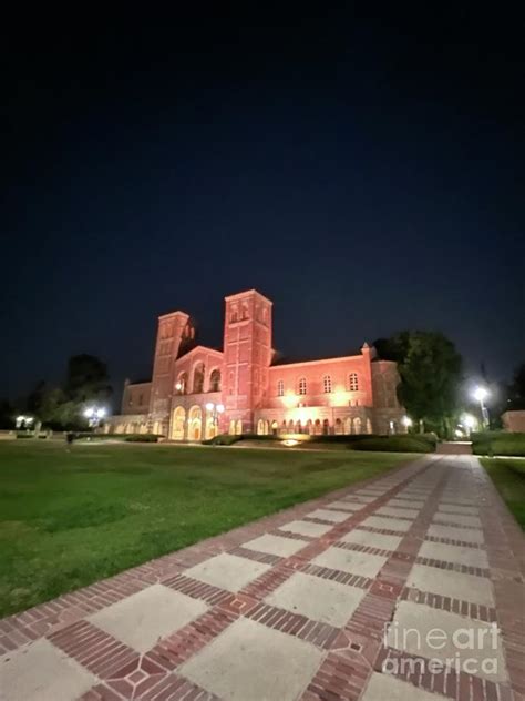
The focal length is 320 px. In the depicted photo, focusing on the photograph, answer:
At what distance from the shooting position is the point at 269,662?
2.09m

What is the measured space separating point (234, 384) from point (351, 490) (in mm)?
40927

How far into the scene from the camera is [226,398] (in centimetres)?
4900

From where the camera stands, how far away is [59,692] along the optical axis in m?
1.80

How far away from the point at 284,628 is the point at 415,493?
7747mm

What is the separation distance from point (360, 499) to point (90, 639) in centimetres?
679

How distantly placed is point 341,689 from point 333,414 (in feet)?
135

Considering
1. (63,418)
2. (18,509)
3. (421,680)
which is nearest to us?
(421,680)

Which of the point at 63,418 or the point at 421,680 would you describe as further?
the point at 63,418

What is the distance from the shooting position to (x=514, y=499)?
7.72 m

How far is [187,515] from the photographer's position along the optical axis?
5969 mm

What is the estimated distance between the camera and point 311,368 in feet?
158

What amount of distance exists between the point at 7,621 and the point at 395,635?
122 inches

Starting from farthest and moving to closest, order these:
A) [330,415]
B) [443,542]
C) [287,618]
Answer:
[330,415], [443,542], [287,618]

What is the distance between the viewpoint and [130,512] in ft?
19.9

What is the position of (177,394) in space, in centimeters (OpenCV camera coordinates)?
(-1479, 764, 5531)

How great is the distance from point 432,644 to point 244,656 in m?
1.38

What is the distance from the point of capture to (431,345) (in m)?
35.8

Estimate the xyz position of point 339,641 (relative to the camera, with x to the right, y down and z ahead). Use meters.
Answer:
(0.57, 2.15, 2.34)

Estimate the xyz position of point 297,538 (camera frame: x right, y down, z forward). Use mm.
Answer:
(531, 2859, 4824)

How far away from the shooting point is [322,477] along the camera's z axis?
11.0m

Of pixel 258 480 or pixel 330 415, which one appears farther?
pixel 330 415

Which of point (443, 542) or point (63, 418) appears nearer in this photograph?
point (443, 542)
